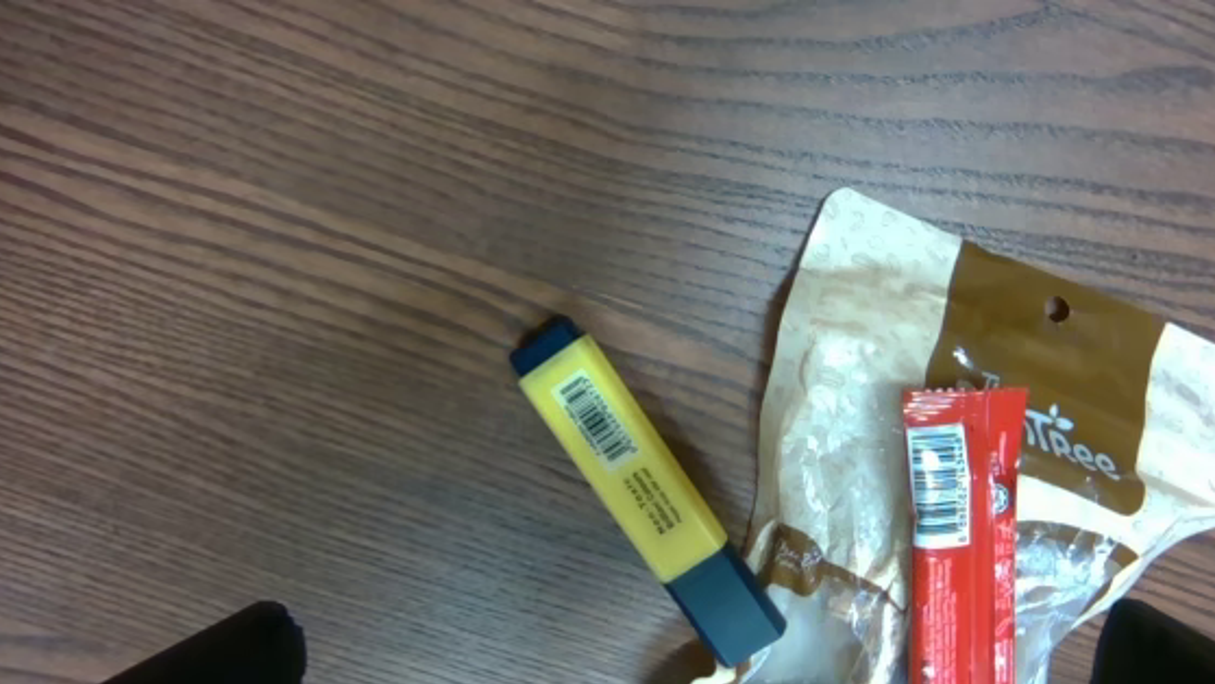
From the camera's view, which side of the yellow highlighter @ column 573, row 388 should you push, right or left, to slide it toward the snack pouch @ column 917, row 312?
(A) right
(B) left
B
Moving sideways, through which edge could the snack pouch @ column 917, row 312 leave the frame only after the longer trip: right or left?
(A) right
(B) left
B
